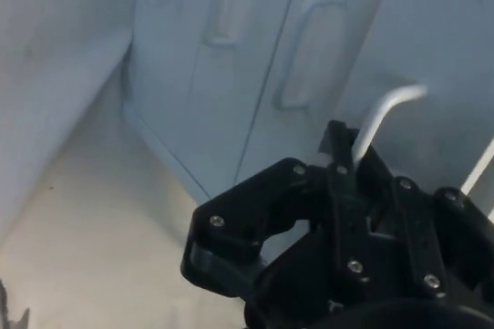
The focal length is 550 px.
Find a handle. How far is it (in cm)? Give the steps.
Position in the image: (227, 15)
Opposite edges: (208, 18), (242, 25)
Size in pixels = √((242 - 208)² + (25 - 18)²) = 35 px
Actual size ≈ 2.3 cm
Distance = focal length × actual size / size in pixels = 550 × 2.3 / 35 = 36.1 cm
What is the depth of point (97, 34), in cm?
45.8
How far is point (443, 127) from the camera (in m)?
0.244
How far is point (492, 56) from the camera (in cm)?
23.0
